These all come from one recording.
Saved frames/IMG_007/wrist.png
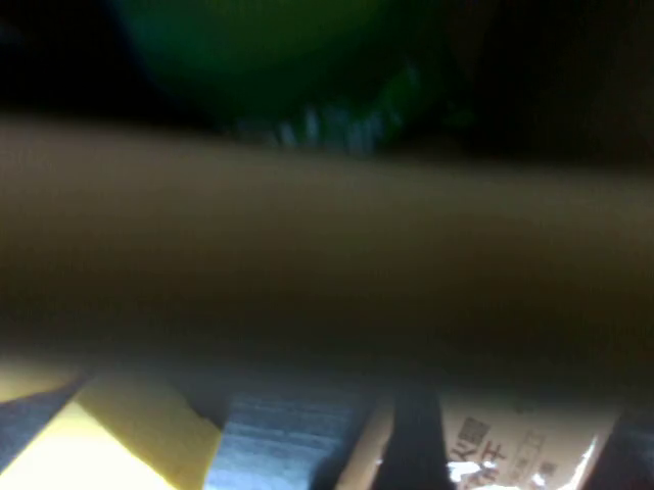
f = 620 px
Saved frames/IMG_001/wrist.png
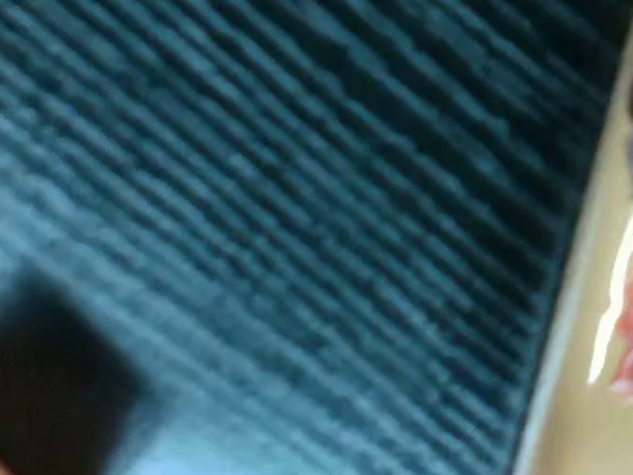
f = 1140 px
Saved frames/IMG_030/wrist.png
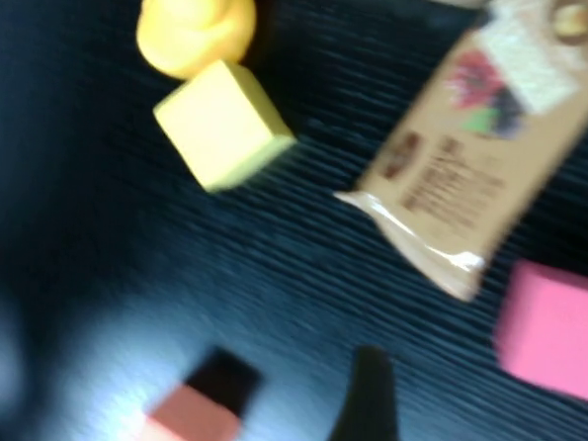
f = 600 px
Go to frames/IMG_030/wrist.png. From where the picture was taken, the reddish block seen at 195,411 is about 27.0 centimeters away.
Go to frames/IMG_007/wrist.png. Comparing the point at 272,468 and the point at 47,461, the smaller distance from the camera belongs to the point at 47,461.
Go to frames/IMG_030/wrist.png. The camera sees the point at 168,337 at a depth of 28.7 centimeters.
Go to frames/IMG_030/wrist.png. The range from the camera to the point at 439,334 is 25.5 centimeters.
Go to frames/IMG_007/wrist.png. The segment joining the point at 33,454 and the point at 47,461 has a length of 0.4 centimeters.
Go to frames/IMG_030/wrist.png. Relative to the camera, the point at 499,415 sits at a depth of 25.2 centimeters.
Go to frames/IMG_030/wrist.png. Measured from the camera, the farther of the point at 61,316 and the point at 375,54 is the point at 61,316.
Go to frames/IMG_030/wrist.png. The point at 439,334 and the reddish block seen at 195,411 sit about 11.4 centimeters from each other.
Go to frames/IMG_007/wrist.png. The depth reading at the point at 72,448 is 14.2 centimeters.
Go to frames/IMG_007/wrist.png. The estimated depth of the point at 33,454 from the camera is 14.3 centimeters.
